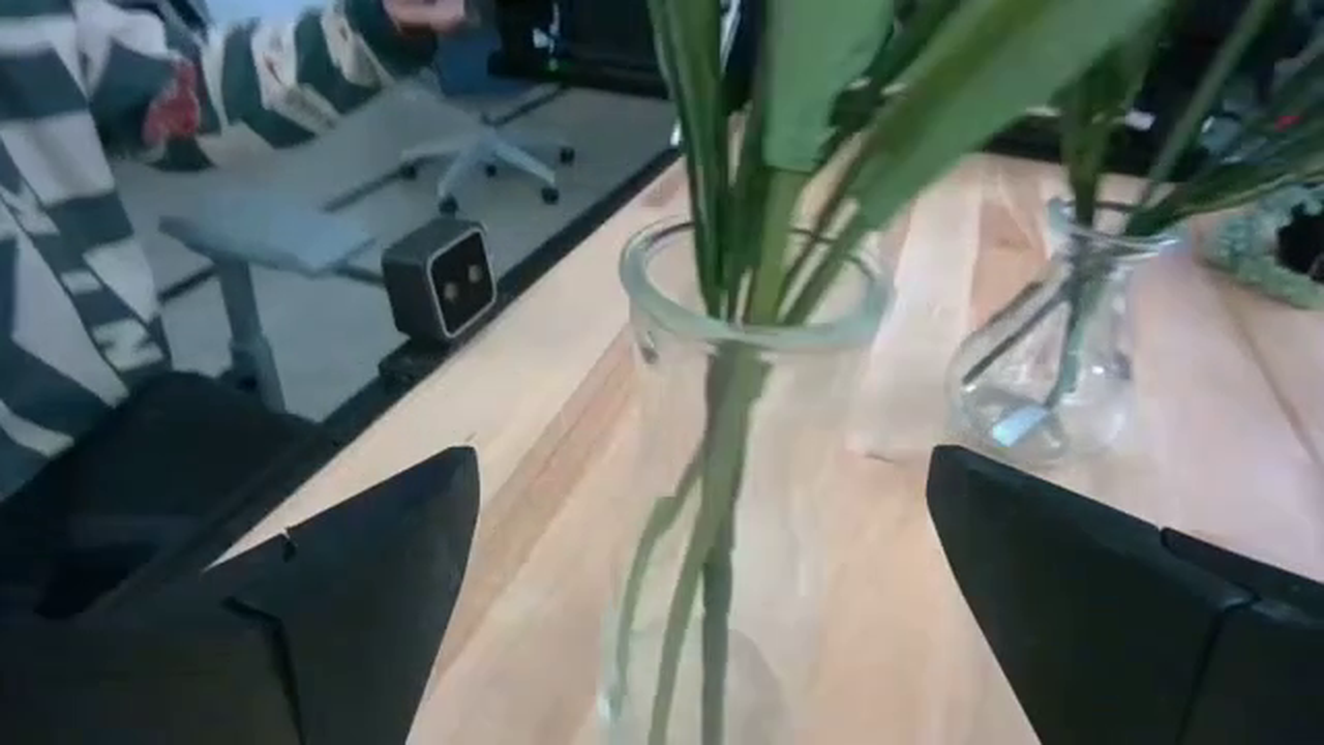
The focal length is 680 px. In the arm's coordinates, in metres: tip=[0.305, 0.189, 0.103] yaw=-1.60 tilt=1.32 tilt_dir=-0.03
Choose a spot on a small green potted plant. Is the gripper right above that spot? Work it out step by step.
Small green potted plant: pixel (756, 288)
Where the gripper would land: below the image
Gap right in the image: about 0.005 m
Gap up in the image: about 0.020 m
Image right, in the arm's axes = (cos(yaw), sin(yaw)) = (cos(-1.60), sin(-1.60)) = (-0.029, -1.000)
Image up, in the arm's axes = (-sin(yaw), cos(yaw)) = (1.000, -0.029)
Move = gap right * image right + gap up * image up = 0.005 * (-0.029, -1.000) + 0.020 * (1.000, -0.029) = (0.020, -0.006) m
Goal = tip + move = (0.305, 0.189) + (0.020, -0.006) = (0.325, 0.183) m
Distance to move = sqrt(0.020^2 + (-0.006)^2) = 0.021 m
Lined up (within 0.02 m)? 0.021 >= 0.02, so no
